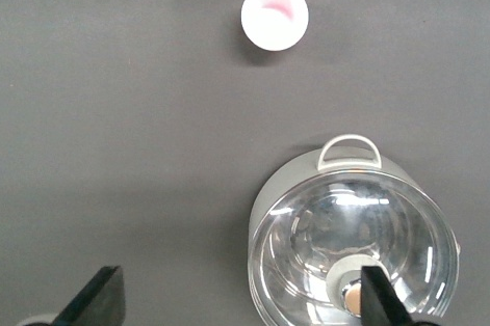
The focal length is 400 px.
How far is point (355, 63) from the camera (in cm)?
54.9
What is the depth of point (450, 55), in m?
0.546
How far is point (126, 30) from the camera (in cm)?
54.4
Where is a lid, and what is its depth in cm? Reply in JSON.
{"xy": [342, 220], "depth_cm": 56.8}
